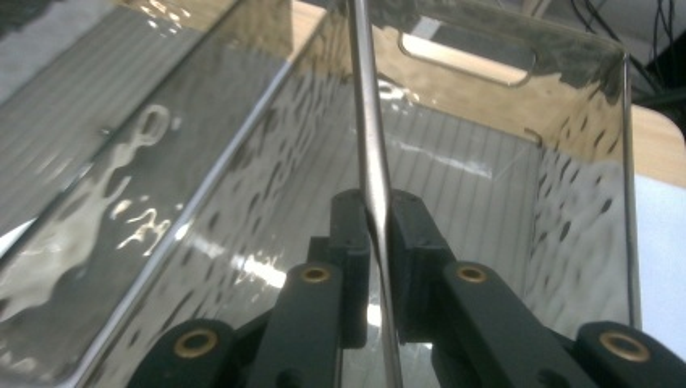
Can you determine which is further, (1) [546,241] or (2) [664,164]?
(2) [664,164]

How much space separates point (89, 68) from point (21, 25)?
44mm

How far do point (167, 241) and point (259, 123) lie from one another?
60 millimetres

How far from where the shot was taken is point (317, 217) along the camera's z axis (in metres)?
0.21

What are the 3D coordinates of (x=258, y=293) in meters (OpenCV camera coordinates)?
(-0.045, 0.053, 0.187)

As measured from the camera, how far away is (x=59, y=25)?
24.7cm

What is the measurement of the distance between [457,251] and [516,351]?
16.1 cm

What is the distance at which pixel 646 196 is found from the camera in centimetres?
23.4

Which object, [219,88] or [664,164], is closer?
[219,88]

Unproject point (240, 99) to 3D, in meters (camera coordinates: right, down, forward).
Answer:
(-0.063, -0.059, 0.217)

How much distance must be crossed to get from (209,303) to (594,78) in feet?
0.80

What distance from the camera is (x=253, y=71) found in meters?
0.22

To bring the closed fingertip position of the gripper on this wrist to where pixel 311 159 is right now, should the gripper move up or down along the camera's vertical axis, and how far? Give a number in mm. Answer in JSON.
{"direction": "up", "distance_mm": 29}

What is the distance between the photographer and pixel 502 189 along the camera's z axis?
0.750 feet

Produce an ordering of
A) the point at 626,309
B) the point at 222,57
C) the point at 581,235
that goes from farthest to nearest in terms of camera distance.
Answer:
the point at 222,57
the point at 581,235
the point at 626,309

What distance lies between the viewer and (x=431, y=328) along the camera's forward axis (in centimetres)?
7.8

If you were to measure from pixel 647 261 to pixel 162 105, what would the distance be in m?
0.28

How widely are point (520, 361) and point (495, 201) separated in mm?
190

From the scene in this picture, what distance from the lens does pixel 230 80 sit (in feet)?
0.65

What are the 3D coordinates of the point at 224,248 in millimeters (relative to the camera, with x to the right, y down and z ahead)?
(-53, 24, 157)

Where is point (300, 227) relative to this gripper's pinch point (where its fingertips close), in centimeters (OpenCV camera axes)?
(-3.4, 1.3, 9.3)

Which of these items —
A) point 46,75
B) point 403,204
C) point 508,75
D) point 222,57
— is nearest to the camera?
point 403,204

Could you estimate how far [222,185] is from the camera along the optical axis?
13.5 cm

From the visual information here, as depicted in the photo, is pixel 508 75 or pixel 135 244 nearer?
pixel 135 244

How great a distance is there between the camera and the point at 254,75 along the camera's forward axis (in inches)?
8.80

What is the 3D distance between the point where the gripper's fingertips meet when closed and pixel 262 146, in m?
0.07

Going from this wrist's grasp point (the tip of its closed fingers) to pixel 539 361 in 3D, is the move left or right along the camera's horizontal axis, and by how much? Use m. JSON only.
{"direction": "right", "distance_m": 0.019}
